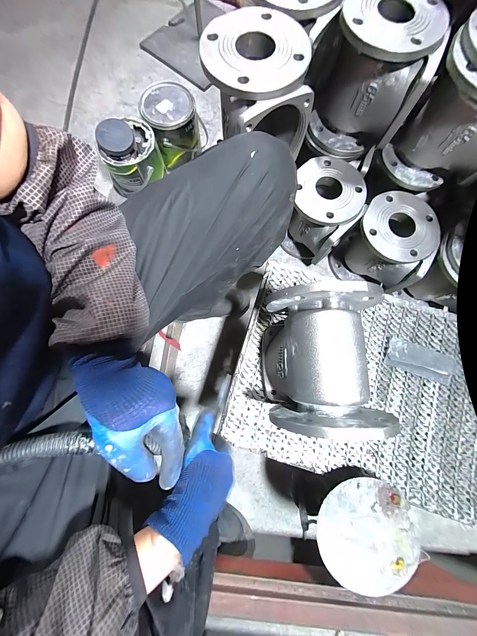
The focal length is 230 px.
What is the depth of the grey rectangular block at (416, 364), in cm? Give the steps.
Endpoints: (387, 349), (455, 373)
True span ≈ 14.7 cm
Span in pixels = √((455 − 387)² + (373 − 349)²) = 72 px
Distance from the camera = focal length × true span / span in pixels = 230 × 14.7 / 72 = 47.0 cm
